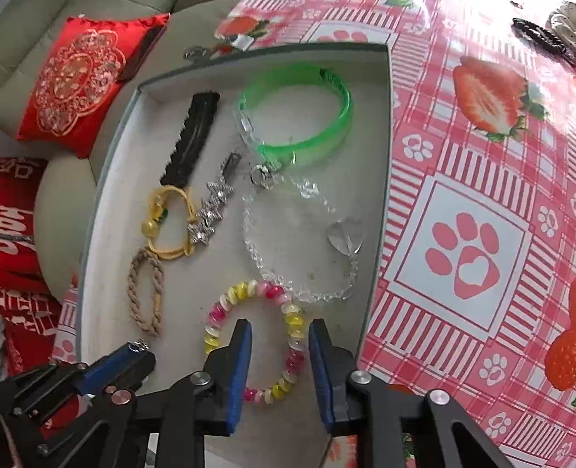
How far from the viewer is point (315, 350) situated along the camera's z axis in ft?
0.321

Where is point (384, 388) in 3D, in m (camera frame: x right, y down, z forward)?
(0.031, 0.047, 0.069)

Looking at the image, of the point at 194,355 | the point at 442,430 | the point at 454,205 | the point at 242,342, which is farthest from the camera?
the point at 194,355

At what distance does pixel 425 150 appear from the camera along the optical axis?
138 mm

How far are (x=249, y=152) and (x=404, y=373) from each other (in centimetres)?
16.1

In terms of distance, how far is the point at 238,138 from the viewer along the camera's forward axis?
17.2 cm

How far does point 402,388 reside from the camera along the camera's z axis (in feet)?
0.384

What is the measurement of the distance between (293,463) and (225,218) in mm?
165

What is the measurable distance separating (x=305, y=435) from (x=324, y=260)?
10.5 cm

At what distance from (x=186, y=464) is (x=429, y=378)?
5.01 inches

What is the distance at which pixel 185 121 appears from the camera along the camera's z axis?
188mm

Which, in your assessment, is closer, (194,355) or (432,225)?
(432,225)

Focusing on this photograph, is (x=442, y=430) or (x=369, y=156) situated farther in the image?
(x=369, y=156)

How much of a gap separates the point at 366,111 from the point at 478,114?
0.080m

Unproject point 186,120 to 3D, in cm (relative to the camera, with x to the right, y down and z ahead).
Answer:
(-8.0, -9.3, 18.8)

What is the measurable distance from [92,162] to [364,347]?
0.628m

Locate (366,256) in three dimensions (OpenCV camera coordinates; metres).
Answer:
(0.040, 0.011, 0.132)

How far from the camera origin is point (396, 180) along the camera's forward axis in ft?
0.462

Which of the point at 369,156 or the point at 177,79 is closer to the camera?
the point at 369,156

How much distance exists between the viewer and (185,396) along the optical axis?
0.064 meters

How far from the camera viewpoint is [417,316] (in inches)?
4.86

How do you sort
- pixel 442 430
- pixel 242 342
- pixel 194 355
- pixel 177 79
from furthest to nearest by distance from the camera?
pixel 177 79 → pixel 194 355 → pixel 242 342 → pixel 442 430

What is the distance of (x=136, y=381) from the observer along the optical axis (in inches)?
5.35
